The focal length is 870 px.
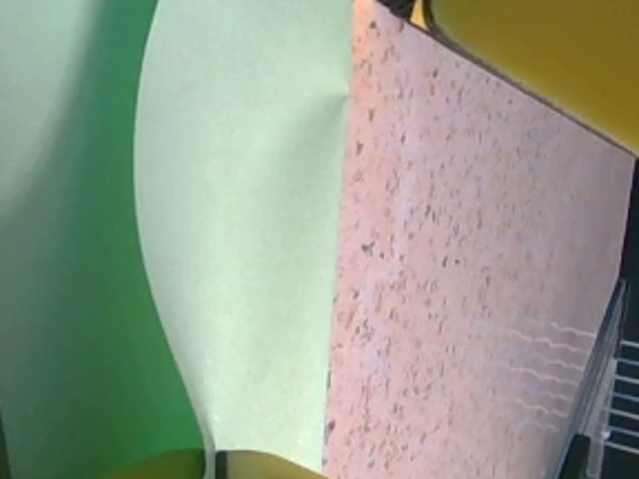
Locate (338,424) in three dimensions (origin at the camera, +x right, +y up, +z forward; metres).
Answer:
(0.003, -0.036, 0.173)

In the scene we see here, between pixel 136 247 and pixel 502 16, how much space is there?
0.142 feet

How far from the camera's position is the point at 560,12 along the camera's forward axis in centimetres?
6.9

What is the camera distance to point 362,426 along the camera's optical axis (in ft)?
0.620

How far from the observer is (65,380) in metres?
0.085

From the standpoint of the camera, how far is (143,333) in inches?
3.68

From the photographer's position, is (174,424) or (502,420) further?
(502,420)

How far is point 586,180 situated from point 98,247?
398 mm

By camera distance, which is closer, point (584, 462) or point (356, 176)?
point (356, 176)

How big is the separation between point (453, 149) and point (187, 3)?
134 millimetres

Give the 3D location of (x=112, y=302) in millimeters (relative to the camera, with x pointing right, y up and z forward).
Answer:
(-22, -7, 89)

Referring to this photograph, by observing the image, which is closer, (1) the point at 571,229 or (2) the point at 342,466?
(2) the point at 342,466

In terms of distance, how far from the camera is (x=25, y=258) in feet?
0.257

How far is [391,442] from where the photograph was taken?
0.692ft

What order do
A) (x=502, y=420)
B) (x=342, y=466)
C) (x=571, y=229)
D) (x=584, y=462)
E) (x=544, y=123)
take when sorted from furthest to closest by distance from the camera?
1. (x=584, y=462)
2. (x=571, y=229)
3. (x=502, y=420)
4. (x=544, y=123)
5. (x=342, y=466)

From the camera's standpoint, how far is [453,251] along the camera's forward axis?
232 mm

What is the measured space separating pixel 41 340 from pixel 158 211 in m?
0.019

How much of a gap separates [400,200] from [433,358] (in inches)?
2.48

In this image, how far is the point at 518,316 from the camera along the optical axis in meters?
0.334

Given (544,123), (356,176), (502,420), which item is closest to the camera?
(356,176)

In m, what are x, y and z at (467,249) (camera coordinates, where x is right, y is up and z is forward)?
(0.039, -0.002, 0.244)

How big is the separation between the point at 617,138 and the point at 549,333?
36.3 cm

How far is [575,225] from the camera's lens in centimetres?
43.6
